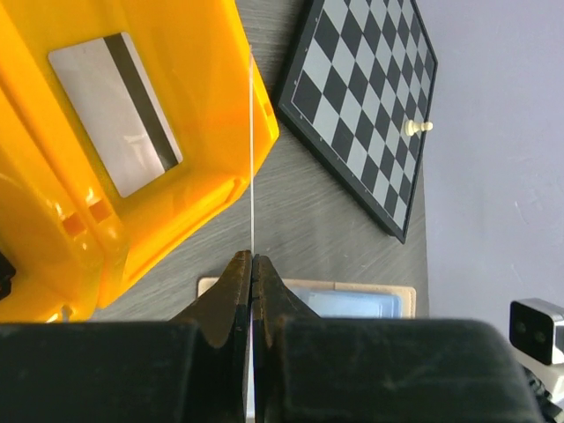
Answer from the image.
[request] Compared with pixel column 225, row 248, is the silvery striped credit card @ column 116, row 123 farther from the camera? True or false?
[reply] False.
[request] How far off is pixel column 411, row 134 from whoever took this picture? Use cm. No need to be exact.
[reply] It's about 53 cm away.
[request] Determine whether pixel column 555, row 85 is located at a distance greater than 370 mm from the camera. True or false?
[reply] True.
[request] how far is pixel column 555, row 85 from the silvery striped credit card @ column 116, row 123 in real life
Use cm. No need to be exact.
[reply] About 60 cm apart.
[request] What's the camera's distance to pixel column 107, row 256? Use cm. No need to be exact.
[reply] I'd estimate 14 cm.
